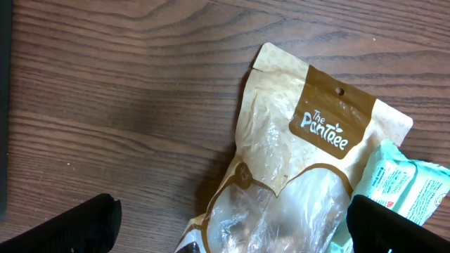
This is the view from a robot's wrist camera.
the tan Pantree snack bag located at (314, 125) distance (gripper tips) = 118 mm
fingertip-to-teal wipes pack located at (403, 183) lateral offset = right by 143 mm
